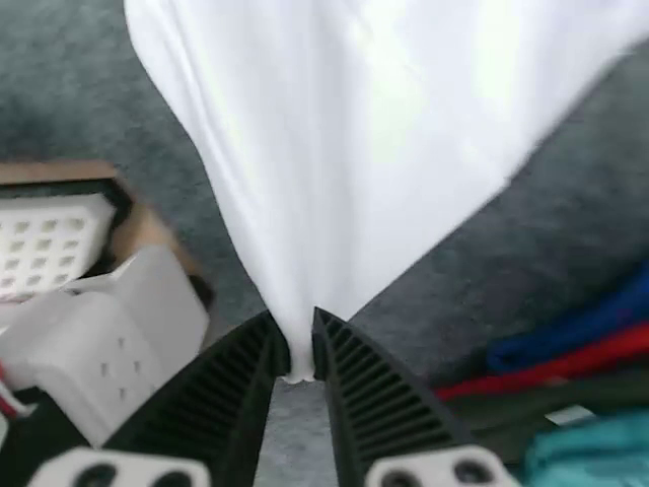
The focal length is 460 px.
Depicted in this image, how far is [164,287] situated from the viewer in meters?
0.15

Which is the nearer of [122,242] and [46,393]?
[46,393]

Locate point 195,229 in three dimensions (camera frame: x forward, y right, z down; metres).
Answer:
(0.195, -0.059, -0.006)

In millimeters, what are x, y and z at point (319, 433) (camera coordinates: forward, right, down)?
(250, -8, 103)

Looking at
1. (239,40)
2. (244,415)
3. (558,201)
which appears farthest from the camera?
(558,201)

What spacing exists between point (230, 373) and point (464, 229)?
131 millimetres

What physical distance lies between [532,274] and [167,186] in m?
0.17

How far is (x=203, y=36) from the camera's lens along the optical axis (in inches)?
5.79

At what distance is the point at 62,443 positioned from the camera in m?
0.10

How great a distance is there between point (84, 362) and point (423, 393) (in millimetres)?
75

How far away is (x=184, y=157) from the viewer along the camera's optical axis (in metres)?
0.18

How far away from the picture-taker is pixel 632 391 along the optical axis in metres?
0.16

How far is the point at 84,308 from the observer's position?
113 millimetres

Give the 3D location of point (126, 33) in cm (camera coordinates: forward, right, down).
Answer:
(16.3, -7.4, -7.4)

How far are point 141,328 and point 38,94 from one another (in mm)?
106

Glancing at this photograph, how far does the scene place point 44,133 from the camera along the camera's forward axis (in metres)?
0.18

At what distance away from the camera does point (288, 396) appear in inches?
9.33

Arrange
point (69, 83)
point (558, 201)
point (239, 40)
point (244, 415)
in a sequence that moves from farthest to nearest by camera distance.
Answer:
point (558, 201) → point (69, 83) → point (239, 40) → point (244, 415)

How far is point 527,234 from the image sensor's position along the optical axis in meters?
0.20

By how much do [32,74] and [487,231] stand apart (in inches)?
7.44

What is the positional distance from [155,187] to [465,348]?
163mm
